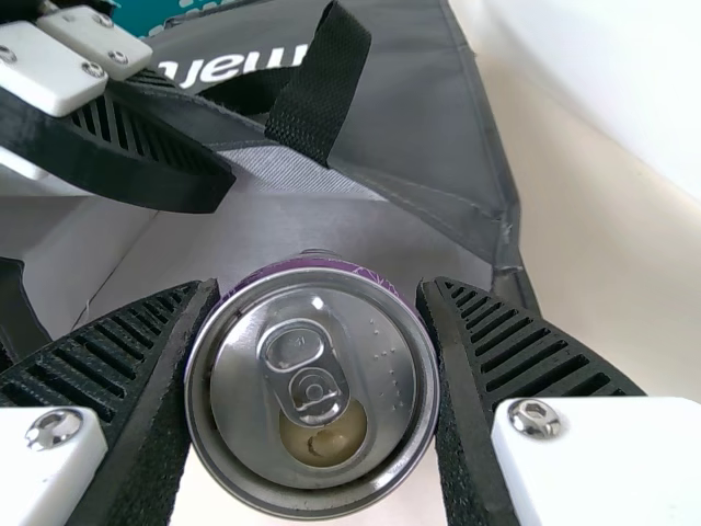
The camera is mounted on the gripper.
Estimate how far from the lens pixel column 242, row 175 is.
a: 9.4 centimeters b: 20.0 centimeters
b: 20.0 centimeters
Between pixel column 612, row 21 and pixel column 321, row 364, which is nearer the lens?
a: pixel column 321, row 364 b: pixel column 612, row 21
a: pixel column 321, row 364
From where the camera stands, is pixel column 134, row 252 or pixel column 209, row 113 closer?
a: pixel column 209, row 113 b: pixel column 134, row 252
a: pixel column 209, row 113
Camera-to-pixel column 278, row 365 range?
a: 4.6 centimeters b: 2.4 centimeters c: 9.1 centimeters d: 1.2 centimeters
c: 9.1 centimeters
